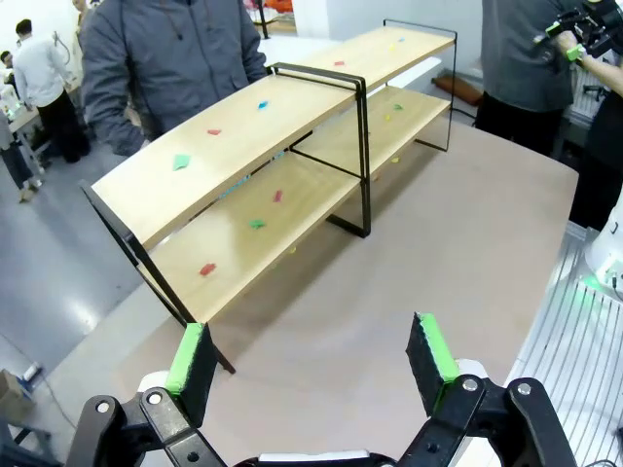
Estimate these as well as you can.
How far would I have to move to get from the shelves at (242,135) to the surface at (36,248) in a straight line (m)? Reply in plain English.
Looks like 2.698 metres.
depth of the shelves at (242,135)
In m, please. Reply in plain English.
About 0.469 metres.
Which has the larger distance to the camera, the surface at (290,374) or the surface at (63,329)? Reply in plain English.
That would be the surface at (63,329).
